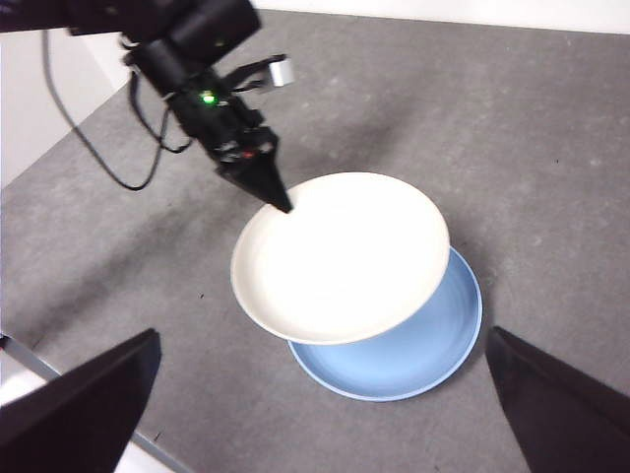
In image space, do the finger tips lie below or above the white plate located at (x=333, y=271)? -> below
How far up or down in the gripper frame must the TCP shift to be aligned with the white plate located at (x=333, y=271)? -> 109 millimetres down
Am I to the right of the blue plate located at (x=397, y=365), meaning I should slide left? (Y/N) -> N
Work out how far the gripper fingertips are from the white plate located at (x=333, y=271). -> 290 millimetres
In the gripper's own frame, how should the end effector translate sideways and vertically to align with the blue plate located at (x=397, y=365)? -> 72 millimetres right, then 203 millimetres down
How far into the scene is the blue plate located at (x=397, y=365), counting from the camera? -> 434 millimetres
